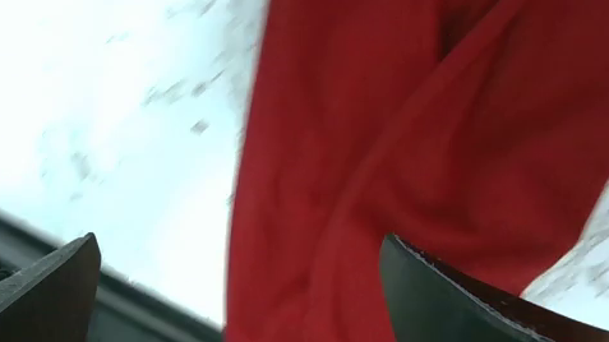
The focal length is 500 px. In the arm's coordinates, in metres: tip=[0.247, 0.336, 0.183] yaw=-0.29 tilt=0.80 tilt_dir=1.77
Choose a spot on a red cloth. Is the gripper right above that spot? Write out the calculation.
Red cloth: pixel (455, 86)
Going straight down, the gripper lands at: (356, 172)
Gap right in the image: about 0.049 m
Gap up in the image: about 0.048 m
Image right, in the arm's axes = (cos(yaw), sin(yaw)) = (cos(-0.29), sin(-0.29)) = (0.958, -0.286)
Image up, in the arm's axes = (-sin(yaw), cos(yaw)) = (0.286, 0.958)
Move = gap right * image right + gap up * image up = 0.049 * (0.958, -0.286) + 0.048 * (0.286, 0.958) = (0.061, 0.032) m
Target = tip + move = (0.247, 0.336) + (0.061, 0.032) = (0.308, 0.368) m
Length of the move = sqrt(0.061^2 + 0.032^2) = 0.069 m
Lined up (within 0.02 m)? 0.069 >= 0.02, so no
